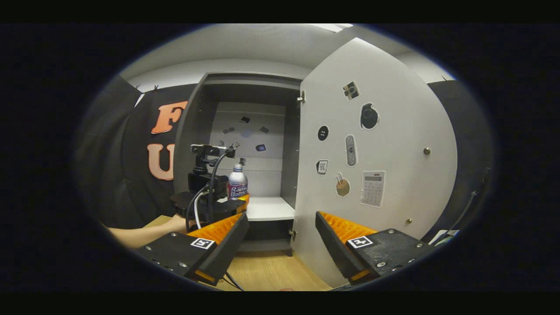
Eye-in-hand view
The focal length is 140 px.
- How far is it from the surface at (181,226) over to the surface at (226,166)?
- 52.7 centimetres.
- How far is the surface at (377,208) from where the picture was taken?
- 14.3 centimetres.
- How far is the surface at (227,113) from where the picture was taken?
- 70.7 centimetres.
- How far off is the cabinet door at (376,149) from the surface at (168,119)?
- 115.0 centimetres.
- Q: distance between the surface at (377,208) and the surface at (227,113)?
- 80.6 centimetres.
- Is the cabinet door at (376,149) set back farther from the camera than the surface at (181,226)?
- No.
